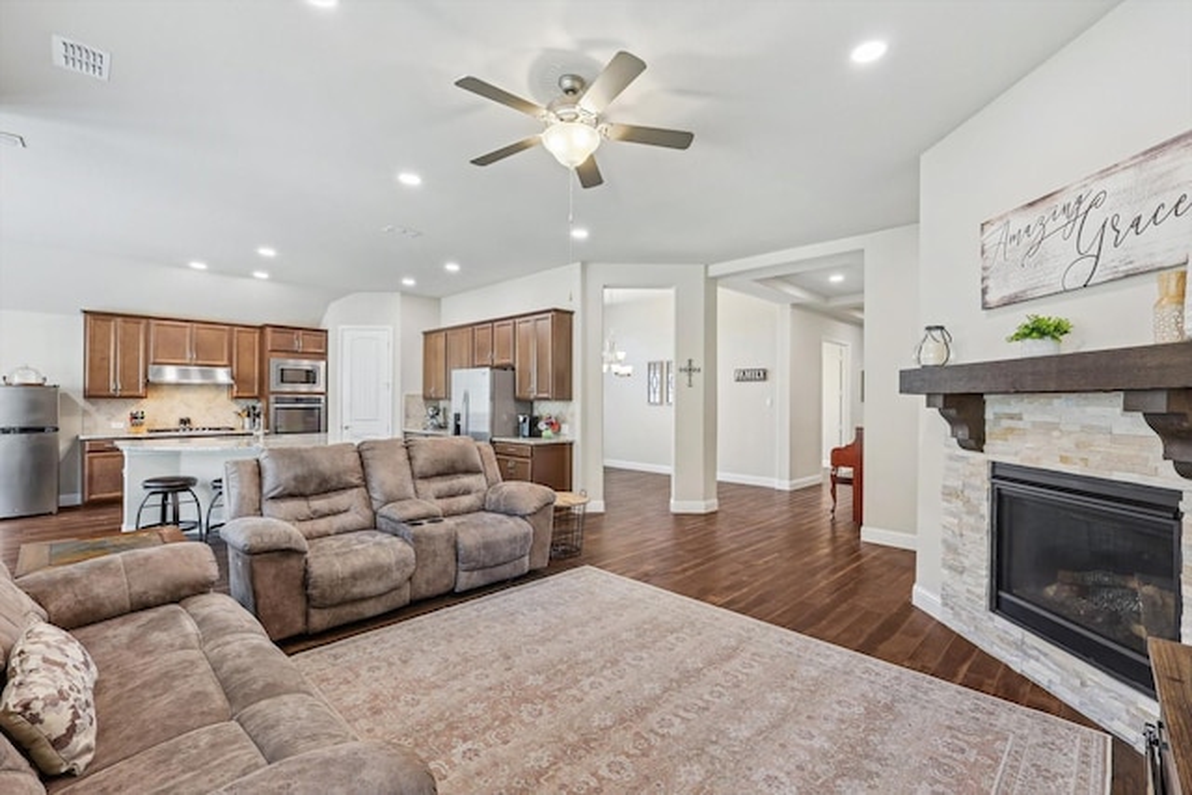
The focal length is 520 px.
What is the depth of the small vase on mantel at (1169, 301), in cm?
181.2
